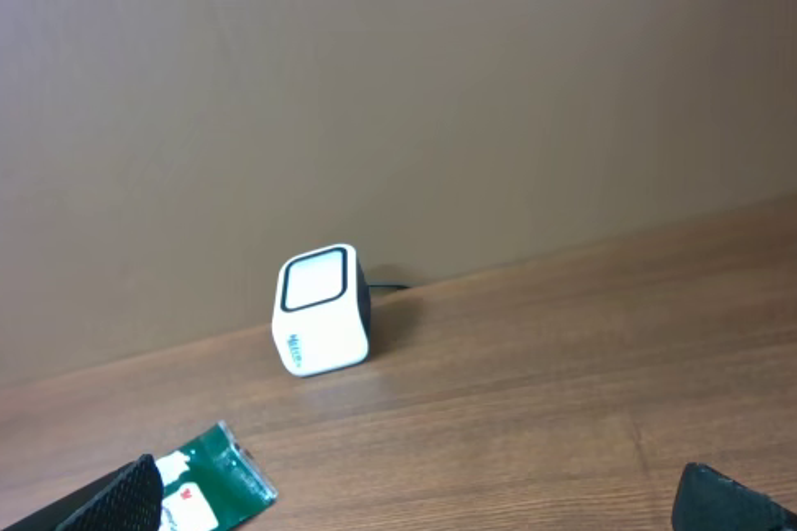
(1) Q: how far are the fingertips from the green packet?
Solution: 35.7 cm
